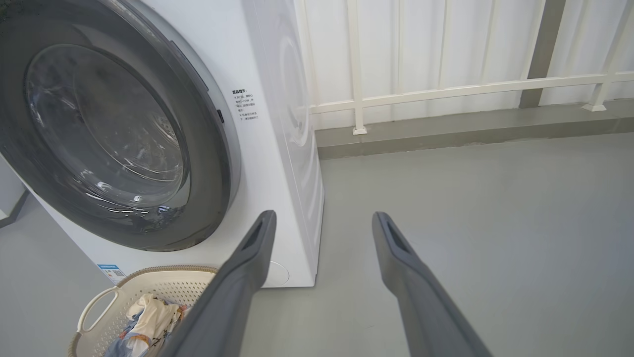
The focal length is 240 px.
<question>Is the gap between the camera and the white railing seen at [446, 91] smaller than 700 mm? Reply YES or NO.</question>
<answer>NO.</answer>
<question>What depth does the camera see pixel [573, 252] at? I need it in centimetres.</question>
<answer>55.0 cm.</answer>
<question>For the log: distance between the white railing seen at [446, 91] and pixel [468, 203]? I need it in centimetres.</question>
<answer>59.4 cm.</answer>
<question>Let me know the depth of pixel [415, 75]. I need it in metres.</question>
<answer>1.119 m.</answer>
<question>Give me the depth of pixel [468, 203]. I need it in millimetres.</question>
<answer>766 mm.</answer>
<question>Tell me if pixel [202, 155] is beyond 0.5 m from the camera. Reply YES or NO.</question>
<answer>NO.</answer>
